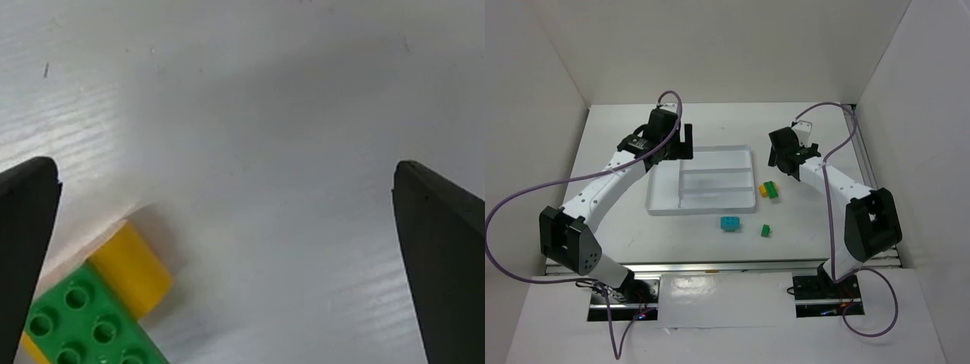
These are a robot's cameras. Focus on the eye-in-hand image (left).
(1) Estimate the yellow brick at (130,267)'s real width, not how big it looks in the image.
Solution: 3.2 cm
(2) What distance is the green brick at (106,360) from the camera at?
Solution: 21.3 cm
